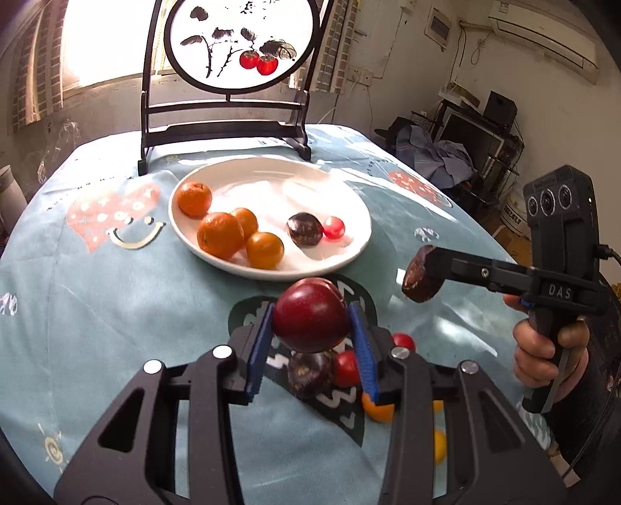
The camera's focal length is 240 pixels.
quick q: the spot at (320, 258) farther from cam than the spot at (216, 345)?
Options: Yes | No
Yes
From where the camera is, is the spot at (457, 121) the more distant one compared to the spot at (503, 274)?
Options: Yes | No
Yes
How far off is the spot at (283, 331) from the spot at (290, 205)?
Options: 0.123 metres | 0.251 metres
0.251 metres
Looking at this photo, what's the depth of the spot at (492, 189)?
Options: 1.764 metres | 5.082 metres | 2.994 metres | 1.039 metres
1.039 metres
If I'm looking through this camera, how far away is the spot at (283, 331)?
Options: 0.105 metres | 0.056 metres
0.105 metres
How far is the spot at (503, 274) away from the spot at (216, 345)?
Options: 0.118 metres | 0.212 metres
0.212 metres
